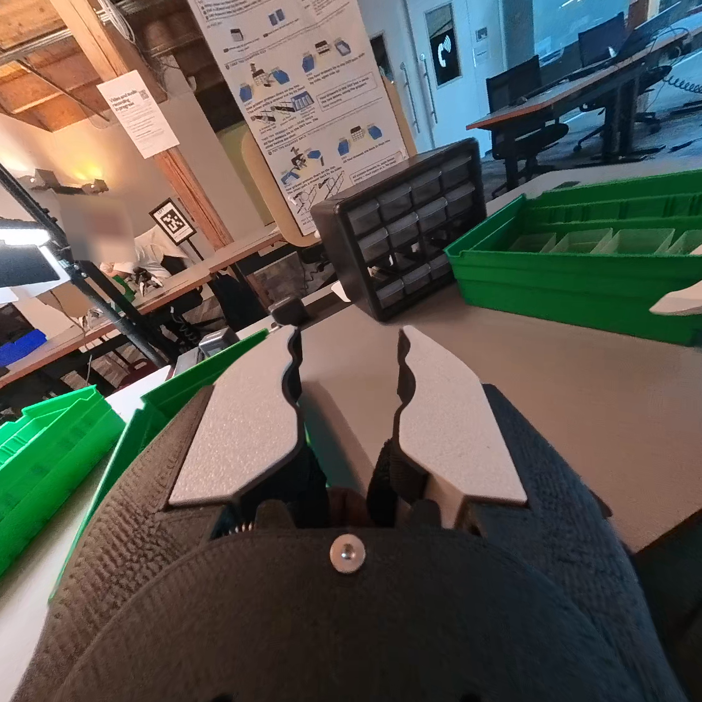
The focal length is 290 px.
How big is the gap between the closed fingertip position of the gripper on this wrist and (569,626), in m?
0.117

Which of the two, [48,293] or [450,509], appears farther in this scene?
[48,293]

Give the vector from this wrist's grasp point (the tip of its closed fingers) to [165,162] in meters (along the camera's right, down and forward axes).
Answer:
(-1.422, -1.436, 2.115)

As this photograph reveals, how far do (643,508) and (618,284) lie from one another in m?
0.210

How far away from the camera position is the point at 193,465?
0.068 m

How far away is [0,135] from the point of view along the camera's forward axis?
3.637 m

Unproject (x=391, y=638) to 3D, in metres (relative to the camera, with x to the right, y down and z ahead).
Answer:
(0.006, 0.040, 0.041)

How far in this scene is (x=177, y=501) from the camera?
61 mm

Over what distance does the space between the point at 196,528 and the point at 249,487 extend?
0.037 feet

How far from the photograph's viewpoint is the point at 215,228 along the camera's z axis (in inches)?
98.93

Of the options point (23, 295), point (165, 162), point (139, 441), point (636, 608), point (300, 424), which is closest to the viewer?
point (636, 608)

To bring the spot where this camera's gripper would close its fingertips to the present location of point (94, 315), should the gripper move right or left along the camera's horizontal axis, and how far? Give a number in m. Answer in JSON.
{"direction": "left", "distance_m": 1.682}

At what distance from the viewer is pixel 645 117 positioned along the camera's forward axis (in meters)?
2.891

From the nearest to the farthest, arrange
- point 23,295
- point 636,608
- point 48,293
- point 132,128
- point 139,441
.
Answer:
point 636,608 → point 139,441 → point 23,295 → point 48,293 → point 132,128

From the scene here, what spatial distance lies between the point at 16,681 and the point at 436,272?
0.714 metres

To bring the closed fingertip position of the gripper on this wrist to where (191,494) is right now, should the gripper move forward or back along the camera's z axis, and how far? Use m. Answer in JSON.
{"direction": "back", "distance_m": 0.081}

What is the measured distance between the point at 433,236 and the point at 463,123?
560.6cm

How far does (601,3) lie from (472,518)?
269.43 inches

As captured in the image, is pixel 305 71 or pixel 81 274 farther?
pixel 81 274

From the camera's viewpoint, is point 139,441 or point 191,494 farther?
point 139,441

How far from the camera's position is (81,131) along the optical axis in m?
4.788

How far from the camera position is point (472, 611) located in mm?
43

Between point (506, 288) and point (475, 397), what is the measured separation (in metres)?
0.379

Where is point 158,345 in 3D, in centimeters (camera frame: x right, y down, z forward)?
(-98.9, -2.7, 151.0)

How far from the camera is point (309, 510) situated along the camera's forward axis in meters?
0.269

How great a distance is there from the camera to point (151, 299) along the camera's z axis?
69.94 inches

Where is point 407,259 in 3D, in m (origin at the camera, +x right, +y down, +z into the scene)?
(0.102, -0.166, 0.534)
